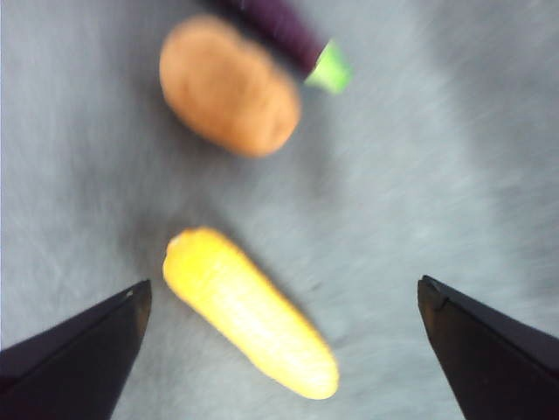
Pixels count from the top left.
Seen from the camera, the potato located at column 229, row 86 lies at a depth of 24.4 centimetres.
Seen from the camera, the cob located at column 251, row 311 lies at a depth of 23.5 centimetres.
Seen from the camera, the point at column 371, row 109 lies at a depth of 33.2 centimetres.
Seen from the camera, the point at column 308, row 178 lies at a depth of 30.4 centimetres.
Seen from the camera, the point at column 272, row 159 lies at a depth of 30.0 centimetres.
